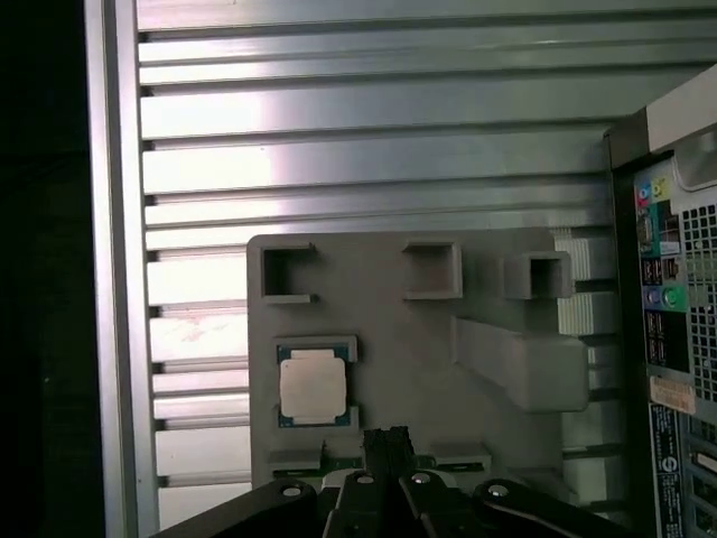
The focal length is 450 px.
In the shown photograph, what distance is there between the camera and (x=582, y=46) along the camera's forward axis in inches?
12.86

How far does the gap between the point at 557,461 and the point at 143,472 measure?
0.294m

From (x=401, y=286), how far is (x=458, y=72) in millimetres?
163

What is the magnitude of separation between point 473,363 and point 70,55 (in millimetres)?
1323

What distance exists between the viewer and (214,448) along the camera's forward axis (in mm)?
313

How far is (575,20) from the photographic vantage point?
1.074ft

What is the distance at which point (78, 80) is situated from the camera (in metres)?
1.118

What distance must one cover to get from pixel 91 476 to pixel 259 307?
1124 mm

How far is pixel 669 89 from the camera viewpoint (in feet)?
1.072

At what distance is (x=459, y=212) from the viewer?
32.2 cm

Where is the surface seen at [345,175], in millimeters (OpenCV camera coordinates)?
(-8, -72, 320)

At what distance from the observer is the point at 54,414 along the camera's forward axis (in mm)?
1123

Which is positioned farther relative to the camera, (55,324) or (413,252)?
(55,324)

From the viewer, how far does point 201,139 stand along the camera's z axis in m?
0.320

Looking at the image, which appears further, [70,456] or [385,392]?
[70,456]

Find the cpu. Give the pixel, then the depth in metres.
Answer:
[310,385], 0.294 metres

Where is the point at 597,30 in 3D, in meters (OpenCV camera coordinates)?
(0.180, -0.182, 0.327)
